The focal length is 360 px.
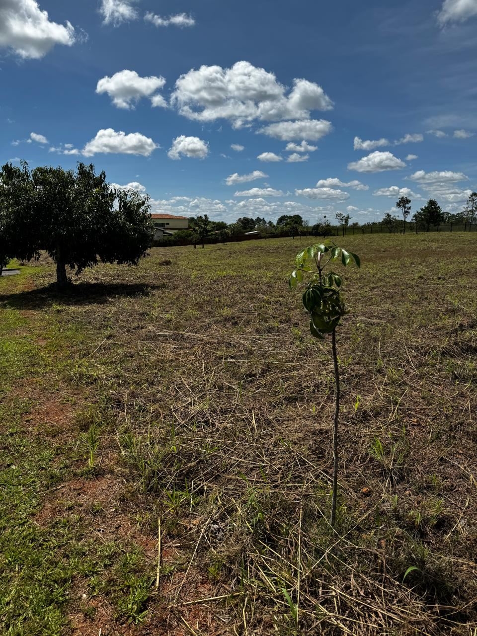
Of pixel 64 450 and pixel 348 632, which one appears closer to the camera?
pixel 348 632

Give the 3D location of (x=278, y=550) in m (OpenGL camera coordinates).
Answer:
(0.25, -1.45, -2.24)

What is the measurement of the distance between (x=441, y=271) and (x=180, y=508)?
44.0 ft

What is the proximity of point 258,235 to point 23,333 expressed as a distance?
145 ft

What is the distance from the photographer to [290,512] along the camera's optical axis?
2514mm

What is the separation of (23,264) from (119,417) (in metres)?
20.7

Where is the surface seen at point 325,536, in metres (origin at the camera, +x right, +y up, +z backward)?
(0.54, -1.36, -2.24)

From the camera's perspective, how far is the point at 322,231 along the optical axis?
48031 millimetres

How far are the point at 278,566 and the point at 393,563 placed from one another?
0.67m

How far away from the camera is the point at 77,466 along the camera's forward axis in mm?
3098

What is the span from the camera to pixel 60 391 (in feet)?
14.8

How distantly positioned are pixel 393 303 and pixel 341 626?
772 cm

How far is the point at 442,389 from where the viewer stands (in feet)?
13.9

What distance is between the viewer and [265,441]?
330 centimetres

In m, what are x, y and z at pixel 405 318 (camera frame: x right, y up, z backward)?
(3.29, 0.00, -7.09)

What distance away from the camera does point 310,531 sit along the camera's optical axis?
7.55ft

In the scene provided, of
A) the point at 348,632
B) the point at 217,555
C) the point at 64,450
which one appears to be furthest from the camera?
the point at 64,450

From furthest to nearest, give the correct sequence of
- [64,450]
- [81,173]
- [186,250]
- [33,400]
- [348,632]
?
1. [186,250]
2. [81,173]
3. [33,400]
4. [64,450]
5. [348,632]

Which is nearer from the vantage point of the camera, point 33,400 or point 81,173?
point 33,400

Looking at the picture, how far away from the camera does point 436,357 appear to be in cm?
507

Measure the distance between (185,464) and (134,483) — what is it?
1.40ft

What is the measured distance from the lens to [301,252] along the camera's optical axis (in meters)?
1.86

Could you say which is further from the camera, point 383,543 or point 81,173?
point 81,173
